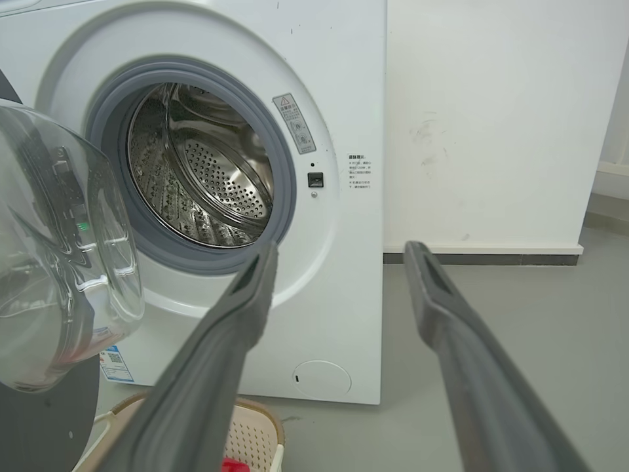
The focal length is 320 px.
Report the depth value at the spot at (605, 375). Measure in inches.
25.9 in from the camera.
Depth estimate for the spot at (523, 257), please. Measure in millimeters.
It's 1048 mm away.
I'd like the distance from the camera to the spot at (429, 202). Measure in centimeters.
Approximately 103.5 cm.
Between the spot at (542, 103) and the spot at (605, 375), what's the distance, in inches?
28.3 in
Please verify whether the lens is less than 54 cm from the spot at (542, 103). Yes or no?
no
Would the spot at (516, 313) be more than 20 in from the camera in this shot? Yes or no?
yes
